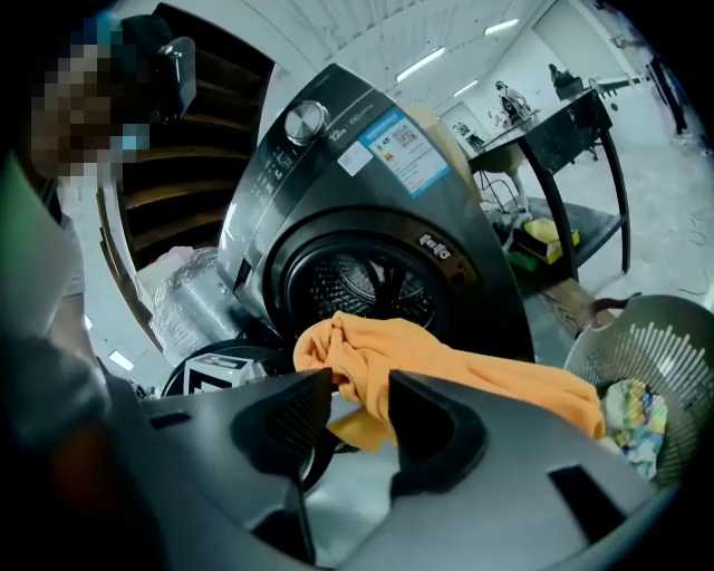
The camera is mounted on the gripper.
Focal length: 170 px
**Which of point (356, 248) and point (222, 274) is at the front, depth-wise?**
point (356, 248)

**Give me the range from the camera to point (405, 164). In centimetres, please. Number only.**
18.2

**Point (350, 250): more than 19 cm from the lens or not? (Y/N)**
Y.

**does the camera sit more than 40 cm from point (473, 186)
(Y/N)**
Y.

